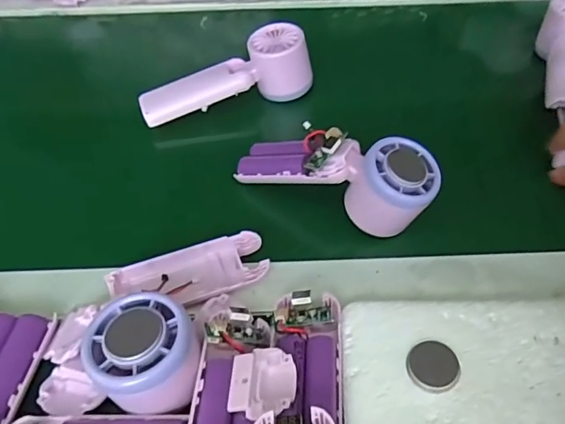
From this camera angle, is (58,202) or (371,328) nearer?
(371,328)

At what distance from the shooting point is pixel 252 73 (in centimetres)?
46.4

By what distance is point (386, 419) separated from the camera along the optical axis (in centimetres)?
26.1

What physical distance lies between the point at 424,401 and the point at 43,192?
70.7cm

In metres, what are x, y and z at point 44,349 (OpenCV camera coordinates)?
(-0.145, 0.085, 0.314)

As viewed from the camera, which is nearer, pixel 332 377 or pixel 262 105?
pixel 332 377

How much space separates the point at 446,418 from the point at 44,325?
9.89 inches

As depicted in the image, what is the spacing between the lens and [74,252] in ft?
2.734

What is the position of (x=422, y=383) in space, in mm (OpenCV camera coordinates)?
(80, 98, 271)

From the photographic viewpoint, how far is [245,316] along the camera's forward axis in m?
0.301

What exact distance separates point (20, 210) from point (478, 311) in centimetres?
70.5

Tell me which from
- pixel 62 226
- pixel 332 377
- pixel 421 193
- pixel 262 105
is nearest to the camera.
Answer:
pixel 332 377

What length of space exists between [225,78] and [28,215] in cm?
47.8

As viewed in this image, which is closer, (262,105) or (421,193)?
(421,193)

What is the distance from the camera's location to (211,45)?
721mm

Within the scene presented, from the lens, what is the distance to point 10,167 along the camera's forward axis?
75.3 centimetres

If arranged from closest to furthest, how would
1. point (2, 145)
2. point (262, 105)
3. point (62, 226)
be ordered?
point (262, 105) < point (2, 145) < point (62, 226)

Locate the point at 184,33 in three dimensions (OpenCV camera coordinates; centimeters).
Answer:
(-14.0, -25.8, 71.9)

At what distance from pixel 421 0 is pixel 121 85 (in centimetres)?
49.4

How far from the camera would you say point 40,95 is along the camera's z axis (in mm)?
766

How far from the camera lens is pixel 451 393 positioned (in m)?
0.266

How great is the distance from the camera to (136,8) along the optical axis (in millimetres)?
641

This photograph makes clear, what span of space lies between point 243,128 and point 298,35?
10.7 cm
